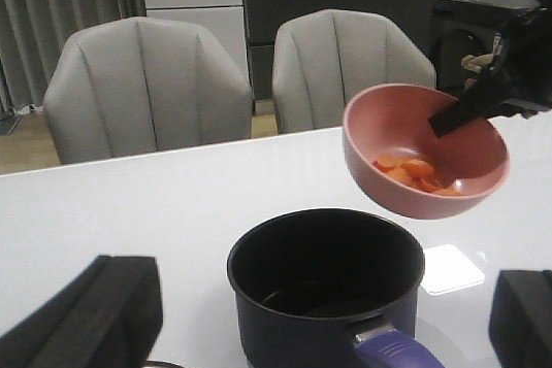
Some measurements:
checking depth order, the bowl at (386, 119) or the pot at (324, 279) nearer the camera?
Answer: The bowl.
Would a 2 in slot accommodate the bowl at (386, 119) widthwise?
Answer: No.
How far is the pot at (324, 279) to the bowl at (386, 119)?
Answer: 19.1 cm.
